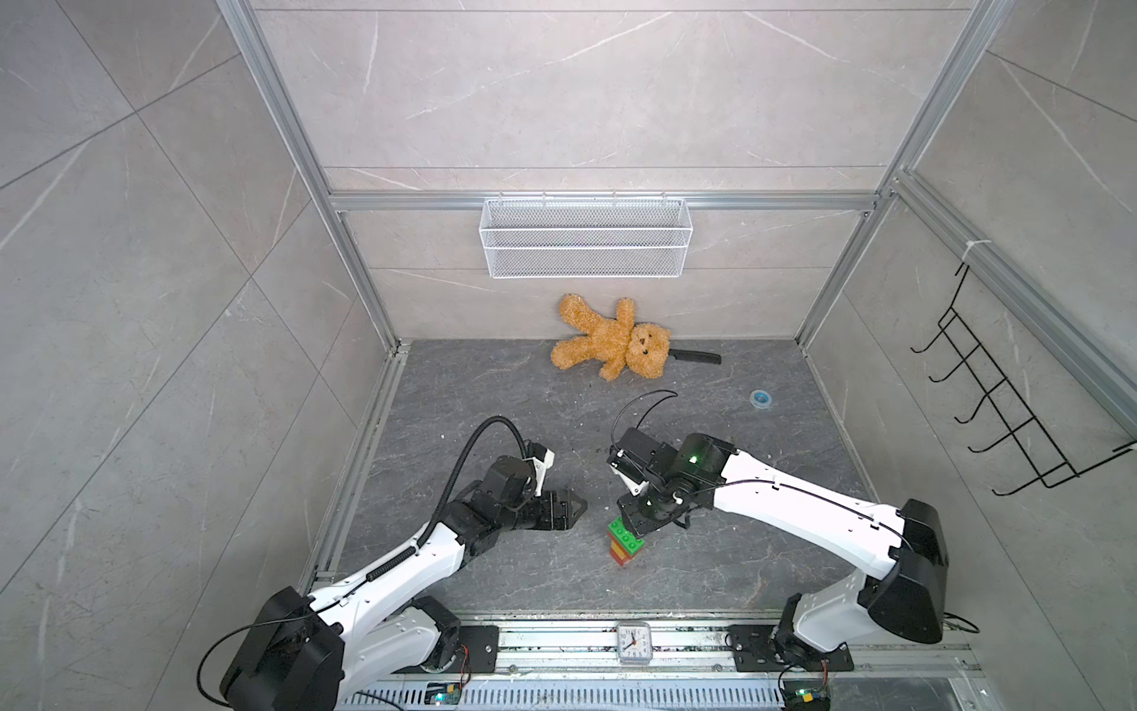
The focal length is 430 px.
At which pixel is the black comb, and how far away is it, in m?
(713, 358), 1.199 m
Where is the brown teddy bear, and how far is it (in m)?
(620, 345), 1.136 m
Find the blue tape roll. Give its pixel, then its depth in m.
(760, 399), 1.101 m
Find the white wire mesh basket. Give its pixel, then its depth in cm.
(661, 240), 90.7 cm
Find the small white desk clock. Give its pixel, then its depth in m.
(635, 644), 0.745 m
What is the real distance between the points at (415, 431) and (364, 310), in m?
0.361
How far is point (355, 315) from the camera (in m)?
1.081
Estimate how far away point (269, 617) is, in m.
0.422
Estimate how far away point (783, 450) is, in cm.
101.7
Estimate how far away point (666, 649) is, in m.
0.764
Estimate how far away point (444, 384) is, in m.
1.140
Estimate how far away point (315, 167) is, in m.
0.870
